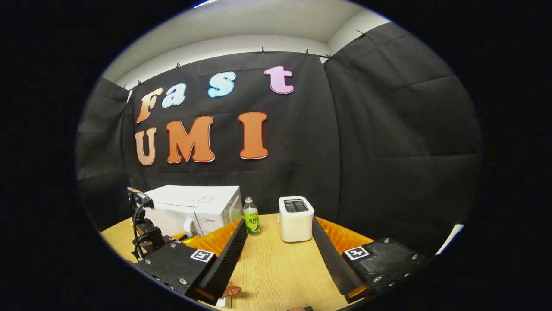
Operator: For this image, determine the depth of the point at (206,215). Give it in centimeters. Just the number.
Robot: 29.8
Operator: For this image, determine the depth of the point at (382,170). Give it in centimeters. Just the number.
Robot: 57.1
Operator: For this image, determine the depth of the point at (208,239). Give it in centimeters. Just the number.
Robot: 9.2
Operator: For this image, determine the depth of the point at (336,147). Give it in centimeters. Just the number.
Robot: 85.1
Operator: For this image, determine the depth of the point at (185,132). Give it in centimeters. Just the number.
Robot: 73.0
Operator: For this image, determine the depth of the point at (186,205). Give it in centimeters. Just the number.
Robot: 32.7
